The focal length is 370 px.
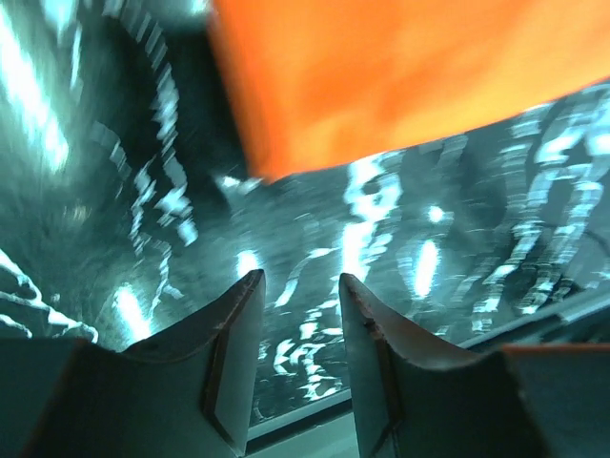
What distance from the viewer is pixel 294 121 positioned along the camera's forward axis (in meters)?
0.12

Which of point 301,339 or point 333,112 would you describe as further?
point 301,339

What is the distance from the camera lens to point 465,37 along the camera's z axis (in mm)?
127

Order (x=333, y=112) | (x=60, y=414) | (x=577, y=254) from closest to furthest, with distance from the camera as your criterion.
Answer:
(x=60, y=414), (x=333, y=112), (x=577, y=254)

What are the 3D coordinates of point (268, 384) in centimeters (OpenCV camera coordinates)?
(-2.5, 10.1, 24.7)

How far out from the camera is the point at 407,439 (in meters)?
0.06

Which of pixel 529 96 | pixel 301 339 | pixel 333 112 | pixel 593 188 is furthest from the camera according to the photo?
pixel 593 188

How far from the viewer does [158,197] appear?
14.3 cm

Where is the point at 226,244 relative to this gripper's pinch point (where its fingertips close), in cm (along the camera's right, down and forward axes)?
(-3.4, -1.4, 1.9)

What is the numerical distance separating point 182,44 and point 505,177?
0.616 ft

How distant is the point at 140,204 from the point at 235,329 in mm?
77

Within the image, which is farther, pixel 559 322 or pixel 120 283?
pixel 559 322

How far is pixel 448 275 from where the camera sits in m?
0.25

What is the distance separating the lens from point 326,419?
1.028 ft

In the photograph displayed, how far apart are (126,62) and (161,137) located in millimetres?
26

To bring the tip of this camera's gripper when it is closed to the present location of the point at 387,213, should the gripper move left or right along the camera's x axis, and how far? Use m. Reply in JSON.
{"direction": "right", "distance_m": 0.045}

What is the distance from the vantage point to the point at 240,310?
9.9 cm

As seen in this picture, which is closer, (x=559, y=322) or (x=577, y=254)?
(x=577, y=254)

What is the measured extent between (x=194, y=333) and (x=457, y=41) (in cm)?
12.5

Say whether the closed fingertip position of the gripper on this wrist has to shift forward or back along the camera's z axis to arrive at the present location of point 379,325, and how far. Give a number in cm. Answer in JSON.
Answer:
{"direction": "back", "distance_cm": 6.0}

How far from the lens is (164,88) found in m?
0.12

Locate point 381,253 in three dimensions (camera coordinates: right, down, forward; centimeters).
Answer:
(4.3, 1.2, 21.3)

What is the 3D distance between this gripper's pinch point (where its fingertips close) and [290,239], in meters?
0.04

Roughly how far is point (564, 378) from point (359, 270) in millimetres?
183

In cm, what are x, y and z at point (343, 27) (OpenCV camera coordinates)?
(1.1, -6.3, 11.4)

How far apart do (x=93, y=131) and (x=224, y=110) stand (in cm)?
4.4

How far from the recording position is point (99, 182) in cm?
13.1
